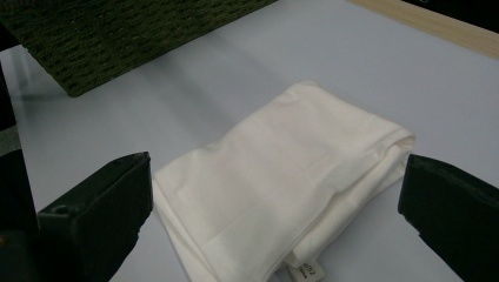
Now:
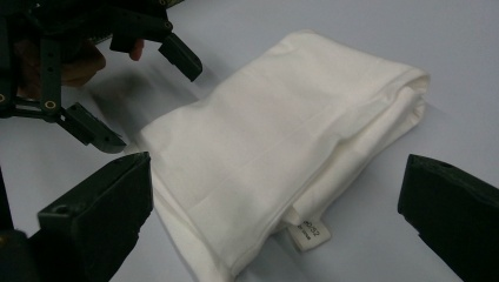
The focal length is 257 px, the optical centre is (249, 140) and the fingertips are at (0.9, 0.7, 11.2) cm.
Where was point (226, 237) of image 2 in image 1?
[235, 274]
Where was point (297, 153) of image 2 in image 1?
[298, 199]
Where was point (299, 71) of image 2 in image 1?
[302, 121]
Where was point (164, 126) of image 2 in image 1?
[181, 167]
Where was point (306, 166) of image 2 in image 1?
[306, 213]
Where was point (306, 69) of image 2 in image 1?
[308, 120]
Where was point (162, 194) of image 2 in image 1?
[179, 230]
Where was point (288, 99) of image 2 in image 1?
[292, 147]
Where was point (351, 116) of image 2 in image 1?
[346, 168]
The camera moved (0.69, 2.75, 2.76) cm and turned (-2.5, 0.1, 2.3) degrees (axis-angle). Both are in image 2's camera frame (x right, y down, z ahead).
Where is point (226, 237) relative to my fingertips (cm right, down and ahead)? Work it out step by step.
Match in image 1: (235, 274)
Lens distortion: small
With the camera's turn undone = (235, 274) rotated by (2.5, -0.1, -2.3) degrees = (240, 261)
Shift in y = 261 - 237 = 24 px
Pixels from centre = 261 - 140 = 121 px
Depth = (focal length * move down - pixels from centre * move ahead) / shift = (257 * 2.75 - 121 * 2.76) / 24 = (706.75 - 333.96) / 24 = 372.79 / 24 = 15.5 cm
Right of the camera = (x - centre x) * depth / focal length = (226 - 249) * 15.5 / 257 = -1.4 cm
Down from the camera = (y - centre y) * depth / focal length = (237 - 140) * 15.5 / 257 = 5.9 cm
Offset = (right, down, depth) - fingertips = (-1.4, 5.9, 15.5) - (0.9, 0.7, 11.2) = (-2.3, 5.2, 4.3) cm
Would closing now pinch that exact spot? no
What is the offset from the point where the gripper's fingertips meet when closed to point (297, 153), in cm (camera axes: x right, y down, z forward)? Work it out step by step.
Match in image 1: (298, 199)
Lens distortion: small
With the camera's turn undone = (298, 199) rotated by (2.5, -0.1, -2.3) degrees = (299, 185)
Shift in y = 185 - 153 = 32 px
Pixels from centre = 185 - 140 = 45 px
Depth = (focal length * move down - pixels from centre * move ahead) / shift = (257 * 2.75 - 45 * 2.76) / 32 = (706.75 - 124.2) / 32 = 582.55 / 32 = 18.2 cm
Right of the camera = (x - centre x) * depth / focal length = (297 - 249) * 18.2 / 257 = 3.4 cm
Down from the camera = (y - centre y) * depth / focal length = (153 - 140) * 18.2 / 257 = 0.9 cm
Offset = (right, down, depth) - fingertips = (3.4, 0.9, 18.2) - (0.9, 0.7, 11.2) = (2.5, 0.2, 7.0) cm
Would closing now pinch that exact spot? no
